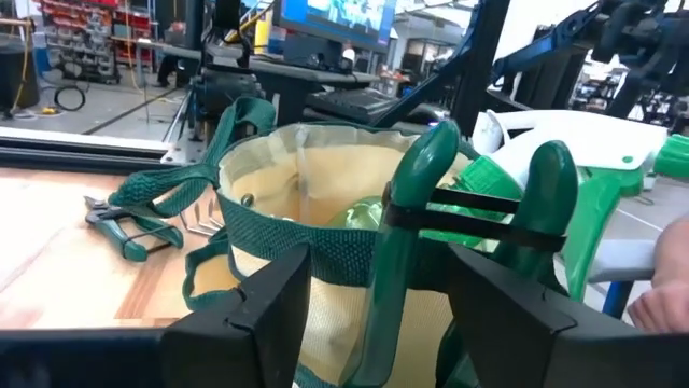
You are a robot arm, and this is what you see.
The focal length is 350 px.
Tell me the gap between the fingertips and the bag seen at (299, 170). 119 mm
